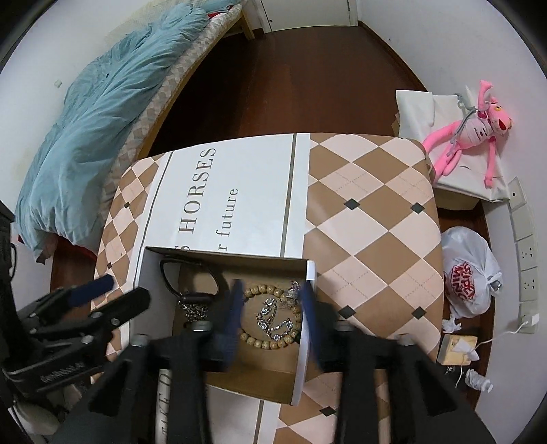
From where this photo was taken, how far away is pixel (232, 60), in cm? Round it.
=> about 126 centimetres
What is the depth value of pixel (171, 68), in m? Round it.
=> about 0.53 metres
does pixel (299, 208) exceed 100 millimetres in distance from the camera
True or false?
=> true
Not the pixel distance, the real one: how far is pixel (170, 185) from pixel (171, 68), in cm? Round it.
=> about 60 centimetres
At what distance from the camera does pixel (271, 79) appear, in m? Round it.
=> about 1.03 metres
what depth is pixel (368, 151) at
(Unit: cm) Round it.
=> about 25 centimetres
